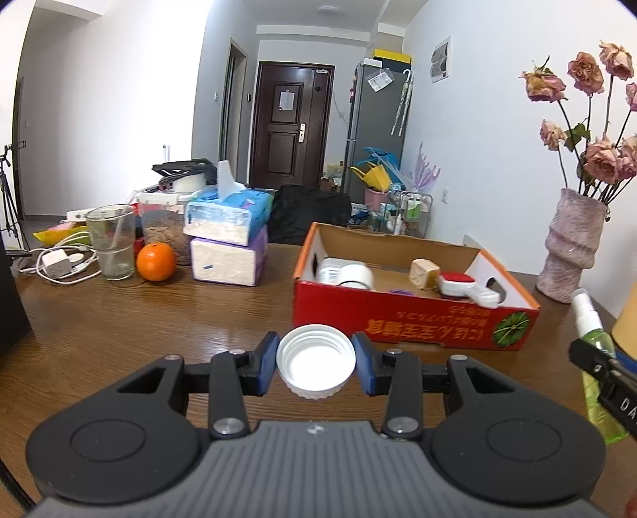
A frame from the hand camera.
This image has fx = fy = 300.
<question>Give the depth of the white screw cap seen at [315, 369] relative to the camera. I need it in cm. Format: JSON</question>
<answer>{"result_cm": 13.2}</answer>
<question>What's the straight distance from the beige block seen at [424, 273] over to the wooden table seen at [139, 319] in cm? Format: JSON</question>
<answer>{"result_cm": 42.8}</answer>
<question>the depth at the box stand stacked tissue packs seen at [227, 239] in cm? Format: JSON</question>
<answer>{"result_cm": 40.3}</answer>
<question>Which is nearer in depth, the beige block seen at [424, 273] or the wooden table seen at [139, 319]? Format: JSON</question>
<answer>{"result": "wooden table"}</answer>
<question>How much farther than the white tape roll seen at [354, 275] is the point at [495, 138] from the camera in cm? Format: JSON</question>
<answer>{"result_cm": 84.4}</answer>
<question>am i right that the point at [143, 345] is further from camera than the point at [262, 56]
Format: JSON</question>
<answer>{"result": false}</answer>
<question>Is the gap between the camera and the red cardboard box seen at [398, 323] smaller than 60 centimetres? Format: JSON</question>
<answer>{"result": true}</answer>
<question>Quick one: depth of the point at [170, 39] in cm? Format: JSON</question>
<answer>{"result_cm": 184.8}</answer>
